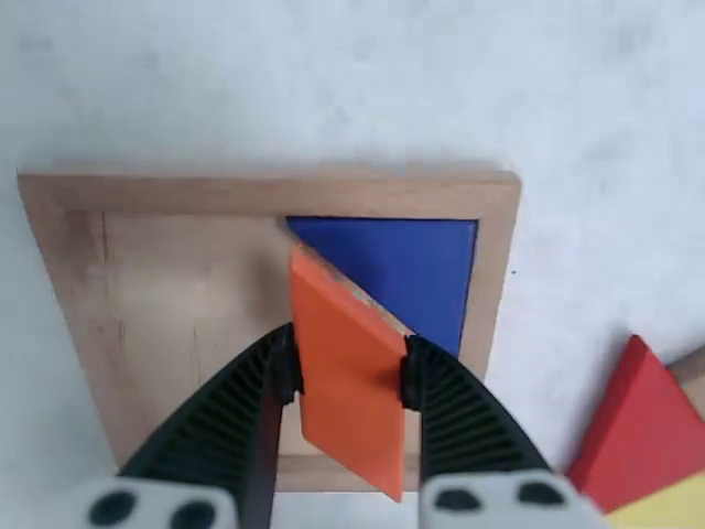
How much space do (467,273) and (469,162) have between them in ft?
0.101

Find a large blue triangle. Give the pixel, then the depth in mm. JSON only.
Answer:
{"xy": [408, 270], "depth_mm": 138}

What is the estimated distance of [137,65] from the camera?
0.379ft

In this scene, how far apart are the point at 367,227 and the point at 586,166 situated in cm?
6.0

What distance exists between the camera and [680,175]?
133 millimetres

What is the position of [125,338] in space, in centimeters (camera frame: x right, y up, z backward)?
(-7.5, -2.3, -15.6)

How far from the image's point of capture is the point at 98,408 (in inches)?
6.53

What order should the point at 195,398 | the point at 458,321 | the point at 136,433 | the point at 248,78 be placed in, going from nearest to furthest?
1. the point at 195,398
2. the point at 248,78
3. the point at 458,321
4. the point at 136,433

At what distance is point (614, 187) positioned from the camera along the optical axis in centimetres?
13.5

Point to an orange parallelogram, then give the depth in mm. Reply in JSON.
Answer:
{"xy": [347, 380], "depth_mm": 124}

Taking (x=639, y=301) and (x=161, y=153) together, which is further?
(x=639, y=301)

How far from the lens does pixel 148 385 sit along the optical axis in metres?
0.167

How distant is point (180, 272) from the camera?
0.145 m

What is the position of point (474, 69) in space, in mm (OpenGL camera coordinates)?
(26, 46, -117)

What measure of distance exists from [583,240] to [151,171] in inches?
4.73

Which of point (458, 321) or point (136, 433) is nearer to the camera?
point (458, 321)

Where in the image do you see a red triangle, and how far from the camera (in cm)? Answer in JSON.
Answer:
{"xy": [639, 423], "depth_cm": 17.2}

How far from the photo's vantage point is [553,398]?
181 mm

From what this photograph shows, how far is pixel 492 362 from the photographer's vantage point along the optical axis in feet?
0.560

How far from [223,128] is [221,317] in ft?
0.196
